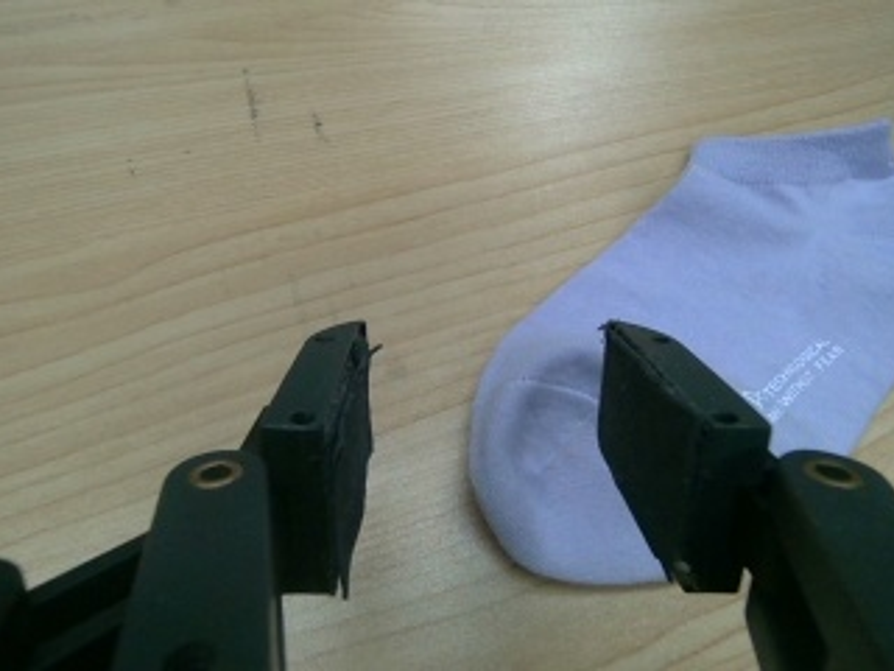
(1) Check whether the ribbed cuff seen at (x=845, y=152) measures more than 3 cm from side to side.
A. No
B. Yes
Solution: A
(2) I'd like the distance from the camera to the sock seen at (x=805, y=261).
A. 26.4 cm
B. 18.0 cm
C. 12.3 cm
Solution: B
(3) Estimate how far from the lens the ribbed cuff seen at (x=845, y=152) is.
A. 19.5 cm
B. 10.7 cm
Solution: A
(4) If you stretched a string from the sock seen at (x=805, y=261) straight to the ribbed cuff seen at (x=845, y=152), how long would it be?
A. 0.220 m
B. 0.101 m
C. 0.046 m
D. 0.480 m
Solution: C
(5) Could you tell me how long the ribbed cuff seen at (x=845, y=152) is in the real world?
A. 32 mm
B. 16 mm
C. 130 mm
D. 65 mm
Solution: D
